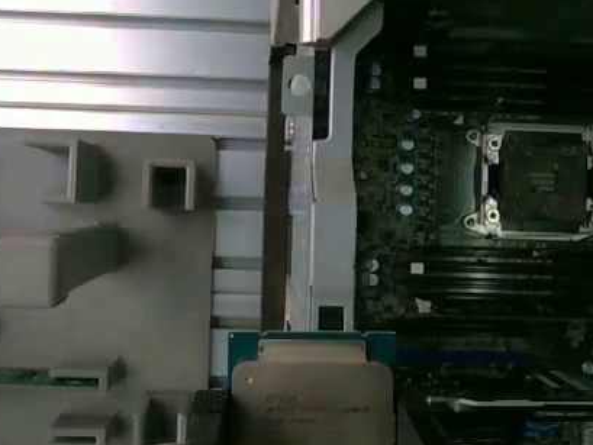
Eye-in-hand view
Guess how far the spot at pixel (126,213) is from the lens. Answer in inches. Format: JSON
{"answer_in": 14.7}
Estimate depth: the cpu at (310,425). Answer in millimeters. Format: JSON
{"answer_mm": 153}
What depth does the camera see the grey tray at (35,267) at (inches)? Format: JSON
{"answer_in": 9.2}
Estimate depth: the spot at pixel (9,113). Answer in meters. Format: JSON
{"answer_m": 0.371}
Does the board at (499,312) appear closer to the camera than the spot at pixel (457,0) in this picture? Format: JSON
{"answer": false}
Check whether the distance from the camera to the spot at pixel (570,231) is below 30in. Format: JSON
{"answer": true}
